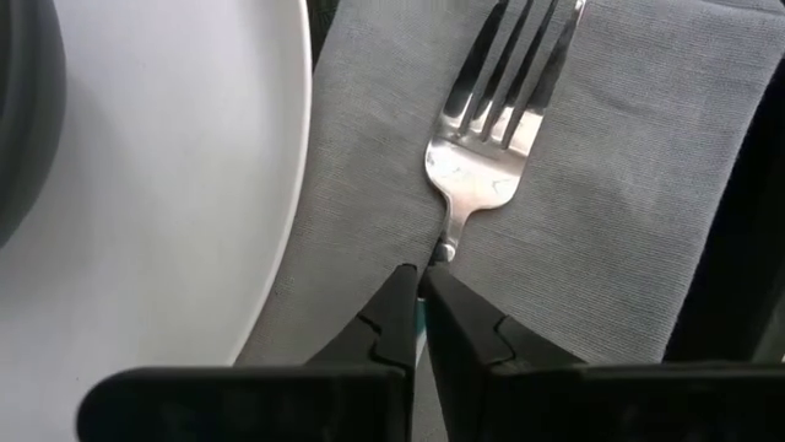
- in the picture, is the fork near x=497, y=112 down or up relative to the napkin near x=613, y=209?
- Up
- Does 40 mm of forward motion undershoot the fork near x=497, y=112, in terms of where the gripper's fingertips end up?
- No
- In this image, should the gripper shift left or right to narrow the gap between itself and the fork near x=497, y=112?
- Right
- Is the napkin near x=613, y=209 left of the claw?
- No
